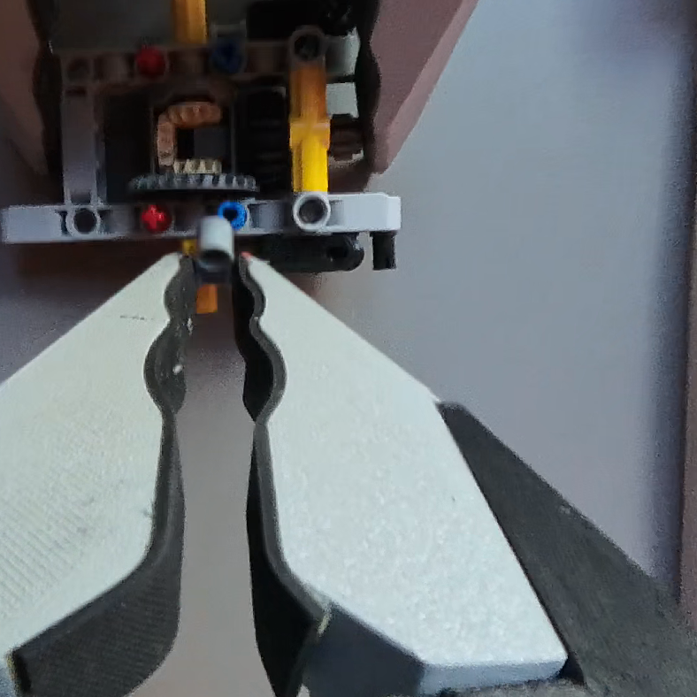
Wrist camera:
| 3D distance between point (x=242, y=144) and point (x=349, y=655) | 4.3 inches |
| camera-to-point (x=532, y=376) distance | 7.3 inches |
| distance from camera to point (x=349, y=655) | 2.7 inches |
